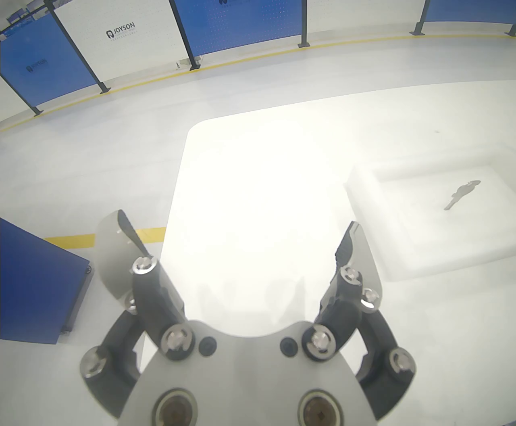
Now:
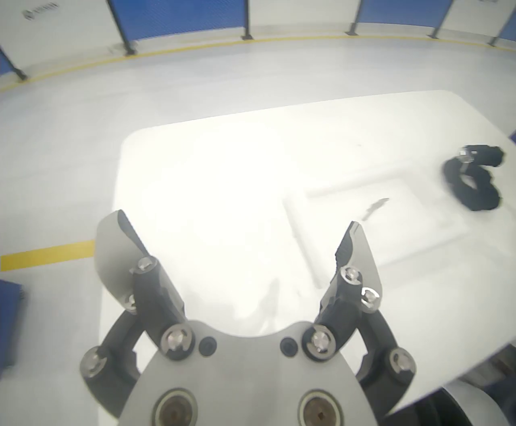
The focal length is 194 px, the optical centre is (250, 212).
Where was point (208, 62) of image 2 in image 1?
[265, 70]
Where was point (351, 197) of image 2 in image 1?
[429, 181]
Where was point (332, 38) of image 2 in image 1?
[395, 39]
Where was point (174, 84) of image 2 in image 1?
[232, 92]
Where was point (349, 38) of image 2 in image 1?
[414, 39]
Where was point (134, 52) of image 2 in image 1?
[198, 66]
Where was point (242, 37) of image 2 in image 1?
[299, 45]
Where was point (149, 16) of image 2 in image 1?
[212, 32]
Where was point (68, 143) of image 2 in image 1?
[140, 145]
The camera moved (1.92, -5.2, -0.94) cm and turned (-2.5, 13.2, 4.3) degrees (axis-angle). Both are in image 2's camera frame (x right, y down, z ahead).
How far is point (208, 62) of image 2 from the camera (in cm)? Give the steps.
Same point in image 1: (265, 70)
Lens distortion: too large to triangulate
Depth by eye ≈ 218.2 cm
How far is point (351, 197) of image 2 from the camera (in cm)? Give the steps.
Same point in image 1: (429, 181)
Lens distortion: too large to triangulate
Depth by eye ≈ 35.5 cm
